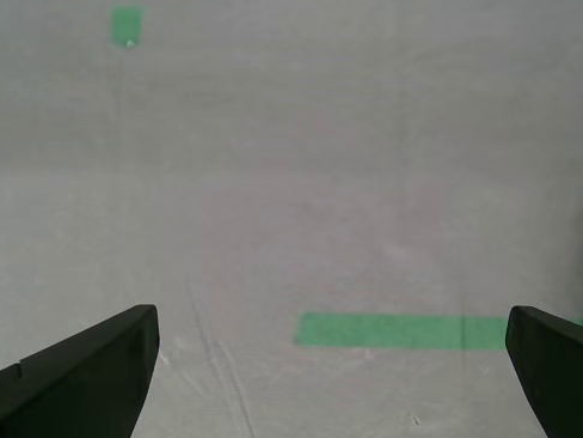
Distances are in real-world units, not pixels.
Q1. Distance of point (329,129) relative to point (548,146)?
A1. 13.2cm

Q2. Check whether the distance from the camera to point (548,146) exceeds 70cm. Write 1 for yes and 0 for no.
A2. 0

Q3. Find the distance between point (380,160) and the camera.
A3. 28.3cm

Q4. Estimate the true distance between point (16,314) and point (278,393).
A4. 16.2cm

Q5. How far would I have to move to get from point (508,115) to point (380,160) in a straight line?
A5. 8.3cm

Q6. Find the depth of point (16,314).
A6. 27.1cm

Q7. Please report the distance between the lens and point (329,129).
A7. 28.7cm

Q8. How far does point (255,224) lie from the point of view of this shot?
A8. 27.8cm

